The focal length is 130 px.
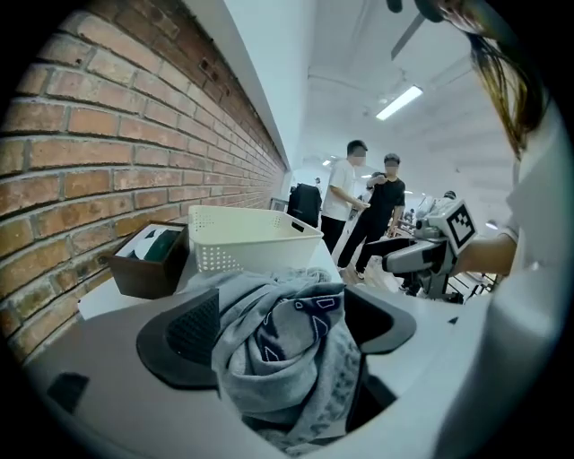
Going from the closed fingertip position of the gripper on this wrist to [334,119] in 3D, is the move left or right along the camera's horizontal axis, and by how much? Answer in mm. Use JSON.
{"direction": "right", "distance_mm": 1195}

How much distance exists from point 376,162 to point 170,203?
4.433m

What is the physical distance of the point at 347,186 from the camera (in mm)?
1154

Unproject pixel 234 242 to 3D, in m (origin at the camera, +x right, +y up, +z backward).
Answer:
(-0.091, -0.032, -0.235)

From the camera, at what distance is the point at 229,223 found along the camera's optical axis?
46.1 cm

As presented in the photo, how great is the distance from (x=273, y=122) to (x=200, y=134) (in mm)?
609

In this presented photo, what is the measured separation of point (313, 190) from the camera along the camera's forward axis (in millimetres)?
2235

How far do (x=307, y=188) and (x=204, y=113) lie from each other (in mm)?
1972

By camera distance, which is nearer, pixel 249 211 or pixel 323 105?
pixel 249 211

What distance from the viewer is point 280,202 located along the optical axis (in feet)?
7.988

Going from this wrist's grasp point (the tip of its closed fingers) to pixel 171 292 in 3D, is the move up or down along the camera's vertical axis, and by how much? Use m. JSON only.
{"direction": "down", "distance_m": 0.079}

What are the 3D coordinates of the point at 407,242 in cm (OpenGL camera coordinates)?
(23.5, -3.3, -20.5)

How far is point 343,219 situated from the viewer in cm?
122.8

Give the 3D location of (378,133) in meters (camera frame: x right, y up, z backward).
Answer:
(2.357, 2.332, -2.616)

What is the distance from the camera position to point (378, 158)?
3.078m

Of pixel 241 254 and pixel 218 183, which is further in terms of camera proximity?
pixel 218 183

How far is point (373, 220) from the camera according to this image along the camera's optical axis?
1.516 m

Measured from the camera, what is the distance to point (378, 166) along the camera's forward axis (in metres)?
3.242

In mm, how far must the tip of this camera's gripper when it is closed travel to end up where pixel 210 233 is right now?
413

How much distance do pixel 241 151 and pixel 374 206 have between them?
1.572 m

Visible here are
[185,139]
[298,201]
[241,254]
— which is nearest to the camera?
[241,254]

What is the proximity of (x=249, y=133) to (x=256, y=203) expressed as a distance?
0.754 meters

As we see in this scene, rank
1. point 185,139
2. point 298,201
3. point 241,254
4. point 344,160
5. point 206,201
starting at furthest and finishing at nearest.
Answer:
point 298,201
point 344,160
point 206,201
point 185,139
point 241,254

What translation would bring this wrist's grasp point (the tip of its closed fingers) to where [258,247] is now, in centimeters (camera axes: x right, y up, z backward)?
(-6.2, 0.6, -16.6)

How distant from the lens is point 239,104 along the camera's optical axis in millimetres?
544

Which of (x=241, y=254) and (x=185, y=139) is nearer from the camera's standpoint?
(x=241, y=254)

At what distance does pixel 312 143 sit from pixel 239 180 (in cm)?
323.3
